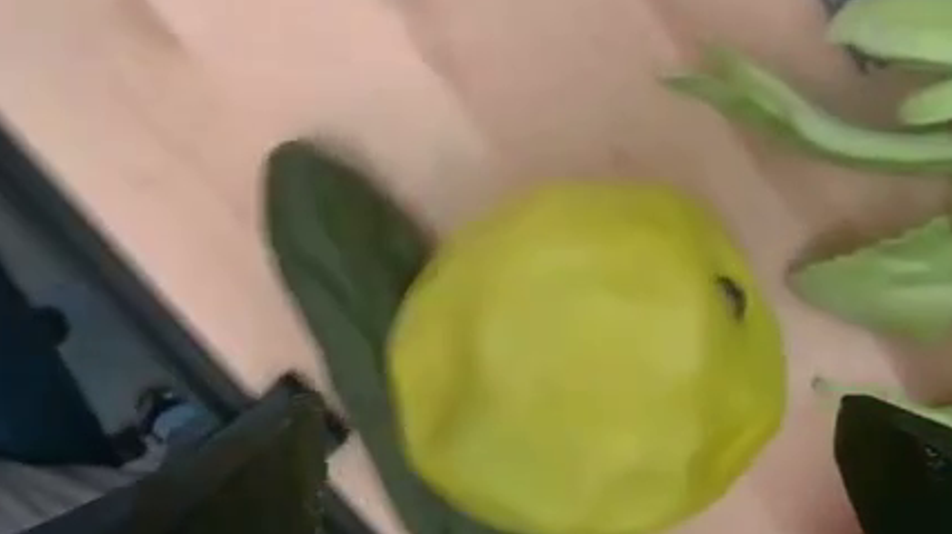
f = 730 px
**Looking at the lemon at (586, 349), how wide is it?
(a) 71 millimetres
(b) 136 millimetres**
(a)

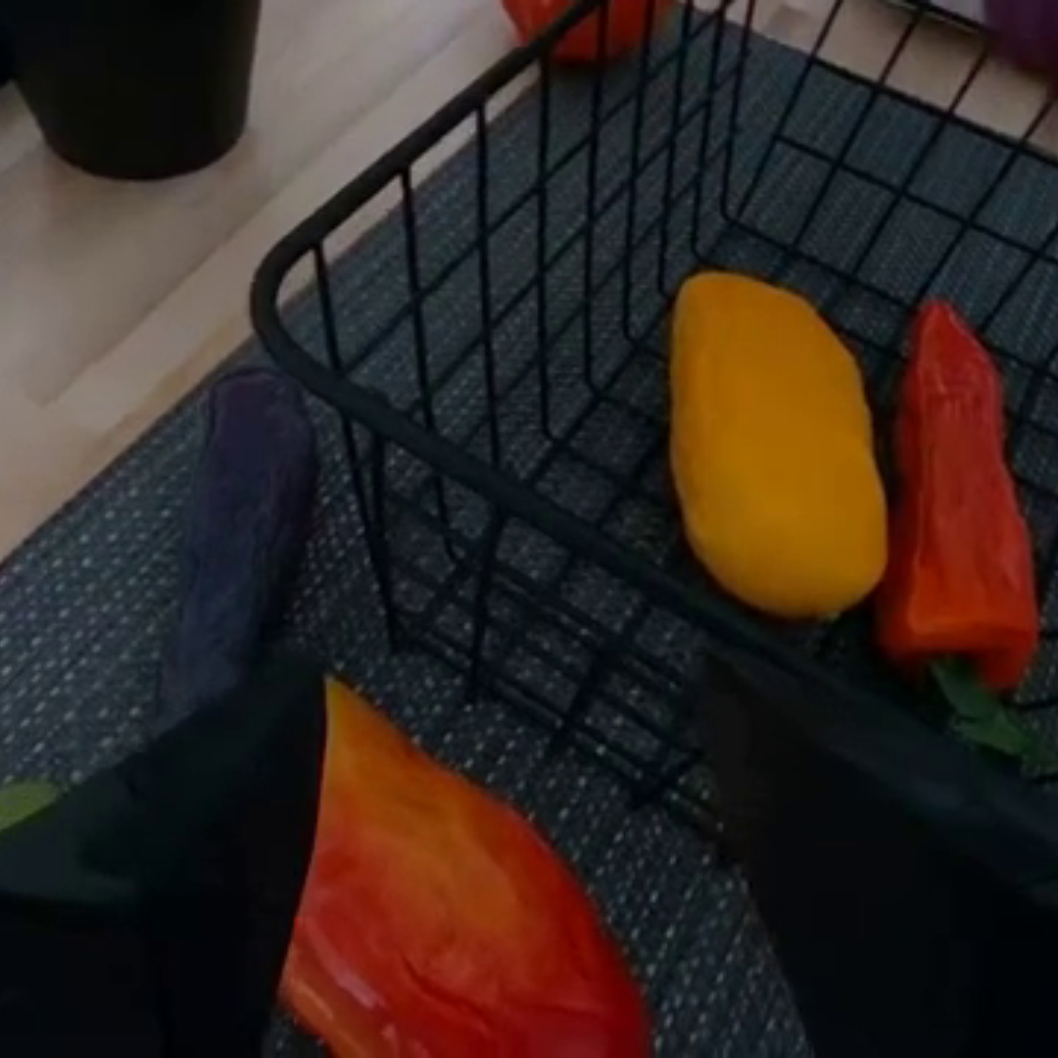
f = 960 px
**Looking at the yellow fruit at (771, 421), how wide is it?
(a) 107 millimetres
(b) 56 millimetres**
(b)

